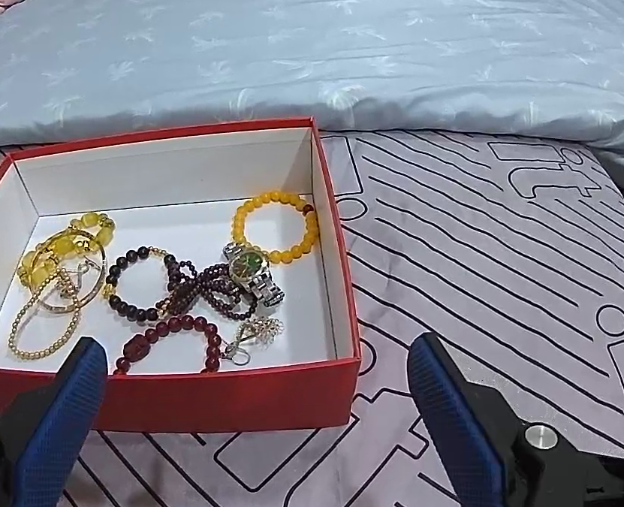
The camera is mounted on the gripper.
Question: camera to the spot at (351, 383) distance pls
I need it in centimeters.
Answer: approximately 19.0 centimetres

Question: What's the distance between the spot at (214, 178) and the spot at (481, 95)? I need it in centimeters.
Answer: approximately 25.2 centimetres

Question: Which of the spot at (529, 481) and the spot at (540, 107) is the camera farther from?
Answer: the spot at (540, 107)

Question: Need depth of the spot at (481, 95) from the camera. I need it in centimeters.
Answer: approximately 38.9 centimetres

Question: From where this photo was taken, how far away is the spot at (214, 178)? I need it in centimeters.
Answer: approximately 32.5 centimetres

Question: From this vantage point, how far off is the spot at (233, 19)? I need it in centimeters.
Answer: approximately 51.4 centimetres

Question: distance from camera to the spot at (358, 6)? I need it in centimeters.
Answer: approximately 54.6 centimetres

